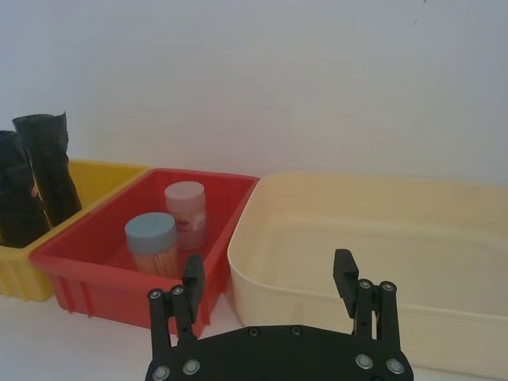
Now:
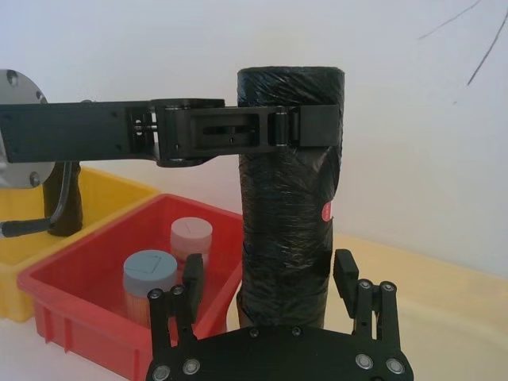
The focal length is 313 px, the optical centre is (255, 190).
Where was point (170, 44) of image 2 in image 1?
[127, 18]
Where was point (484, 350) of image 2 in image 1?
[476, 252]
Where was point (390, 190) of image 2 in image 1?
[368, 121]
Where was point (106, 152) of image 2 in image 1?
moved
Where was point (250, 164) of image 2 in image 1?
moved
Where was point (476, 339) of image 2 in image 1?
[468, 244]
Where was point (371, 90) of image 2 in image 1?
[333, 25]
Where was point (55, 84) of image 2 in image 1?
[24, 83]
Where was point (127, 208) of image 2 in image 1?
[120, 185]
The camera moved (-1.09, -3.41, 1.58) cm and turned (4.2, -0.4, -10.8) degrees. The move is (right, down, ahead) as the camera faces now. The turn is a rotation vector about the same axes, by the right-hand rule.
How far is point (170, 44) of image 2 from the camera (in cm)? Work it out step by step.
Match in image 1: (127, 18)
Lens distortion: small
With the camera's turn undone = (127, 18) rotated by (-4.2, 0.4, 10.8) degrees = (165, 27)
Shift in y = 27 - 44 = -17 px
Pixels from centre = 27 - 190 = -163 px
Depth = (focal length * move down - pixels from centre * move ahead) / shift = (313 * (-3.41) - (-163) * 1.58) / (-17) = (-1067.33 - (-257.54)) / (-17) = -809.79 / (-17) = 47.6 cm
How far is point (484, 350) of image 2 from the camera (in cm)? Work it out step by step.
Match in image 1: (476, 252)
Lens distortion: small
With the camera's turn undone = (476, 252) rotated by (-4.2, 0.4, 10.8) degrees = (466, 318)
Shift in y = 318 - 350 = -32 px
Pixels from centre = 318 - 190 = 128 px
Depth = (focal length * move down - pixels from centre * move ahead) / shift = (313 * (-3.41) - 128 * 1.58) / (-32) = (-1067.33 - 202.24) / (-32) = -1269.57 / (-32) = 39.7 cm
